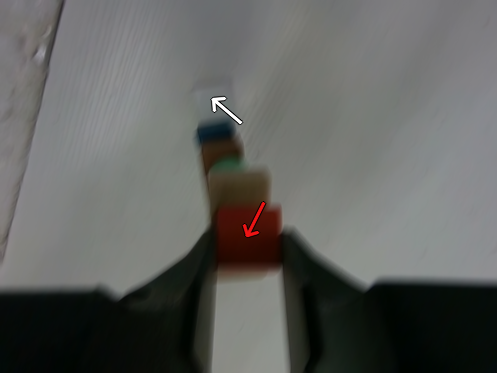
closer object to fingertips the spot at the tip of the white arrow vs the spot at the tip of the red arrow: spot at the tip of the red arrow
